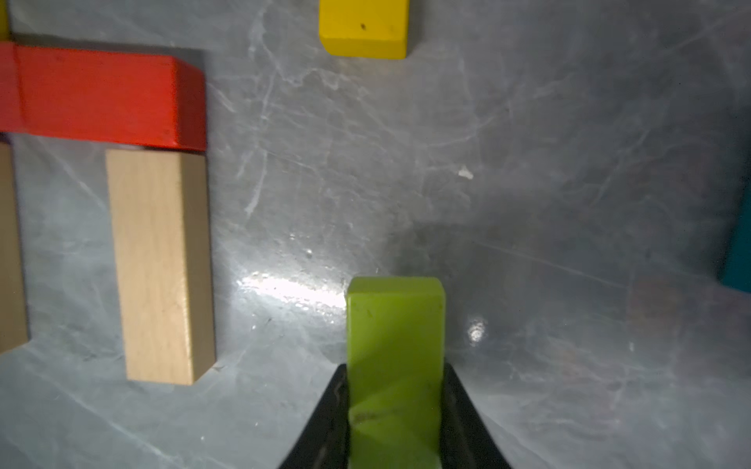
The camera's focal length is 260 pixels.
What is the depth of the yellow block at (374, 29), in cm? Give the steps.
Actual size ≈ 2.9 cm
Endpoints: (319, 29), (407, 29)
Size in the image = 407 − 319 = 88 px
Depth = focal length × actual size / size in the image = 260 × 2.9 / 88 = 8.6 cm
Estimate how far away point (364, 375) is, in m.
0.07
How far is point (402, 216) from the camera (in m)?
0.11
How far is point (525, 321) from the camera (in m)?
0.11
